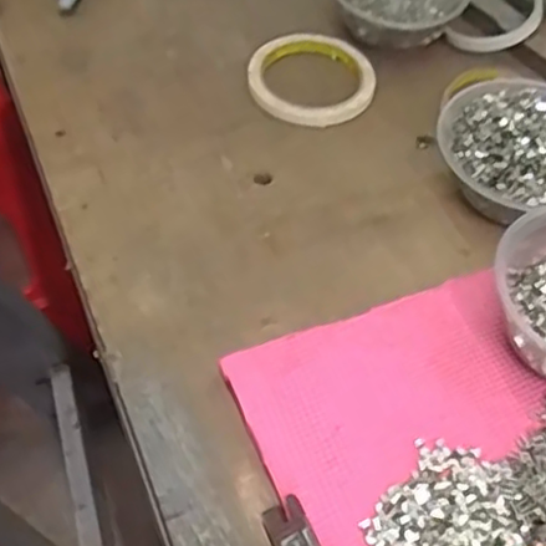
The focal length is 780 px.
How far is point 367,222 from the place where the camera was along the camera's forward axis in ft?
1.769

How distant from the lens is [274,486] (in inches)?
16.30

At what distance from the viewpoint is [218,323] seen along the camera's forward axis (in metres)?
0.487

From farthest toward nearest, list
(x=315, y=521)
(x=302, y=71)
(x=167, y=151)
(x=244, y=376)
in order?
(x=302, y=71)
(x=167, y=151)
(x=244, y=376)
(x=315, y=521)

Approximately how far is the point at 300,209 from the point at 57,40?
0.253 meters

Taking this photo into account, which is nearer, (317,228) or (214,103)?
(317,228)

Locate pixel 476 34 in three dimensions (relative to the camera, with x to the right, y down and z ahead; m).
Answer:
(0.166, -0.195, 0.633)

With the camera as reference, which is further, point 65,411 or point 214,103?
point 65,411

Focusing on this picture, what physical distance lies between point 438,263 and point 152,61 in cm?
27.7

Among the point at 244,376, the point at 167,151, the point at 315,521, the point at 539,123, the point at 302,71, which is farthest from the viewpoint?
the point at 302,71

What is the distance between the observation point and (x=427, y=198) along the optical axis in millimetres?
553

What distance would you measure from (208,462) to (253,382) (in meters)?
0.050

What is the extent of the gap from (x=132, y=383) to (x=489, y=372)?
0.209 metres

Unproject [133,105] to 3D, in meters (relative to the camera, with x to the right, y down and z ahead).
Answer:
(-0.103, -0.124, 0.596)

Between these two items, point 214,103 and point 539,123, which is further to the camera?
point 214,103

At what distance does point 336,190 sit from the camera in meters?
0.555

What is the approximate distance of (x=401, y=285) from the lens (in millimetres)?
495

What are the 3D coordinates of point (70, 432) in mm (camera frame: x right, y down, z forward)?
(-259, 205, 1027)

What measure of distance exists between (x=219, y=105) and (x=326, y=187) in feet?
0.351

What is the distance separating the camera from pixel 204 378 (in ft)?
1.518

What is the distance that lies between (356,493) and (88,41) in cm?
42.3

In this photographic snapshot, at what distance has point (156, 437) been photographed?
43.7 centimetres

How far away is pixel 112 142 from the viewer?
1.888 ft
